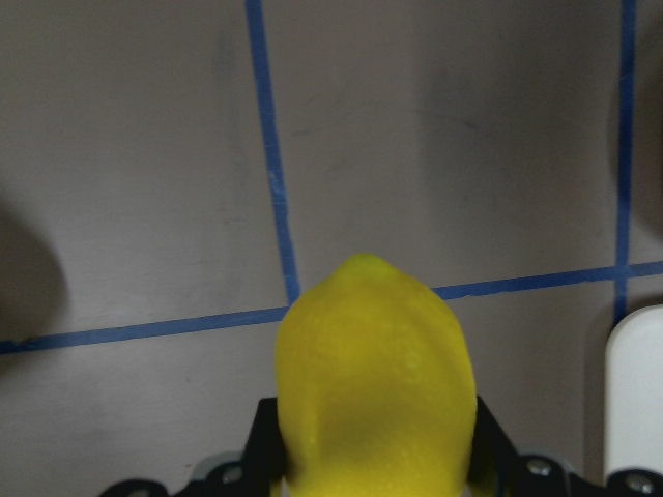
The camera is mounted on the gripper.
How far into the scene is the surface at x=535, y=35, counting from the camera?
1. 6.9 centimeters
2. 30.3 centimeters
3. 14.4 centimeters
2. 30.3 centimeters
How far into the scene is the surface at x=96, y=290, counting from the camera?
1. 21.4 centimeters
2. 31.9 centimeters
2. 31.9 centimeters
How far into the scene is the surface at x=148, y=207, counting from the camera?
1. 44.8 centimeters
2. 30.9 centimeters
2. 30.9 centimeters
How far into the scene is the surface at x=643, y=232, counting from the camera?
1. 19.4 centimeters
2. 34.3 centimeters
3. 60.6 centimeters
2. 34.3 centimeters
